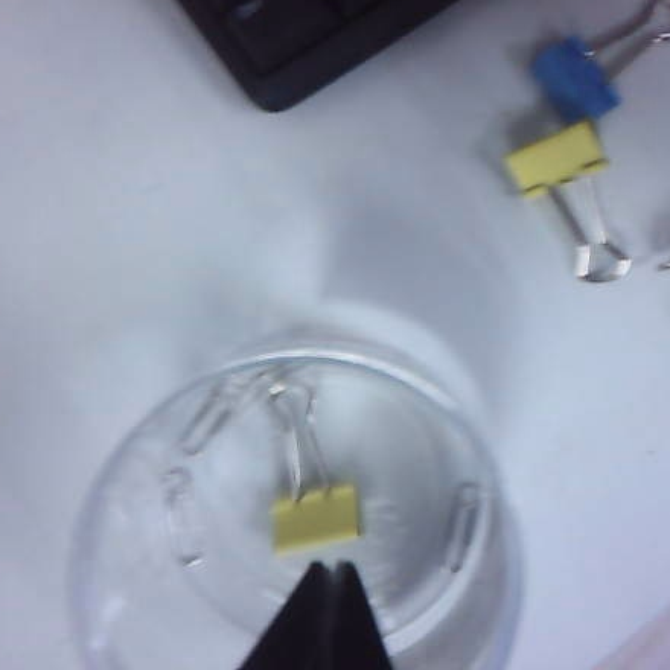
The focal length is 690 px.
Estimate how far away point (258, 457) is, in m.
0.212
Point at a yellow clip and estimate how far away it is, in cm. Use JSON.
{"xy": [567, 156], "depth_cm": 19.8}
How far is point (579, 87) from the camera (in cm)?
20.3
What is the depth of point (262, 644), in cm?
7.9
